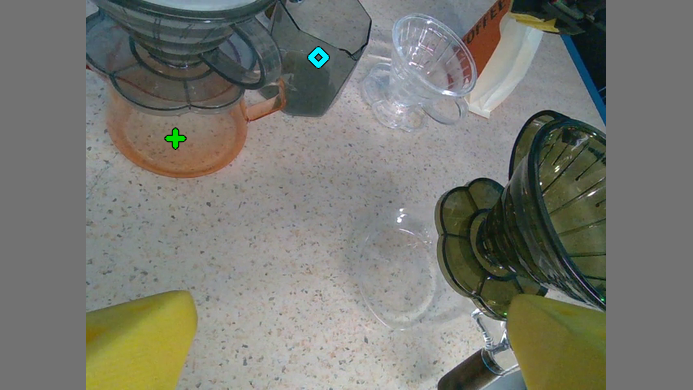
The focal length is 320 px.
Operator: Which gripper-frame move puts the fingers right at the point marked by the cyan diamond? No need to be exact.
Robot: left 1 inch, up 2 inches and forward 8 inches
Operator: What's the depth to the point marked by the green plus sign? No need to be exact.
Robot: about 11 inches
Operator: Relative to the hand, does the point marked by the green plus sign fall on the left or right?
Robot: left
